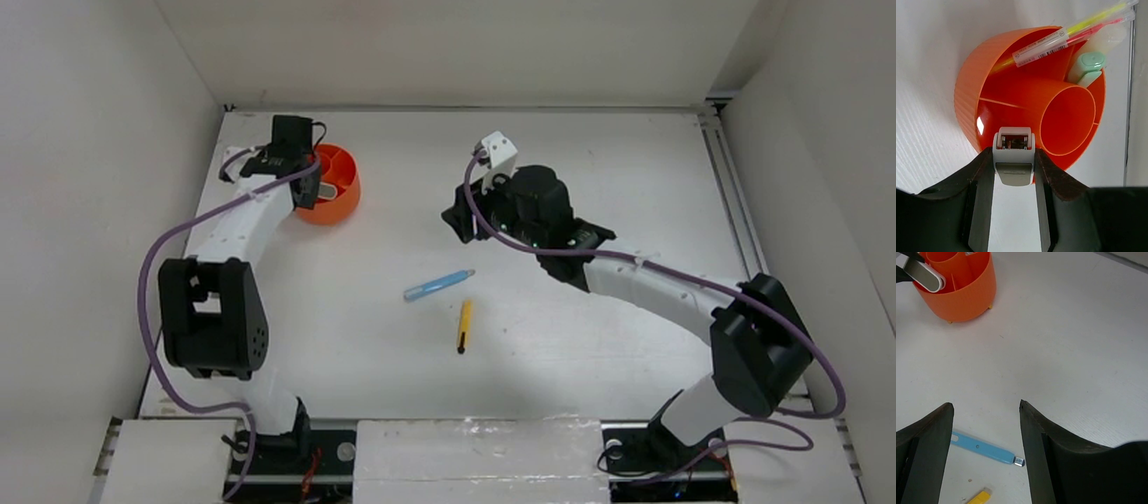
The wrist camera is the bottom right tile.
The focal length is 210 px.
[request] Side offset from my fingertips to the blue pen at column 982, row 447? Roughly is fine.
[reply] left by 1 centimeter
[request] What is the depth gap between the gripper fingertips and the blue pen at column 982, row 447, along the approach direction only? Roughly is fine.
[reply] 4 centimeters
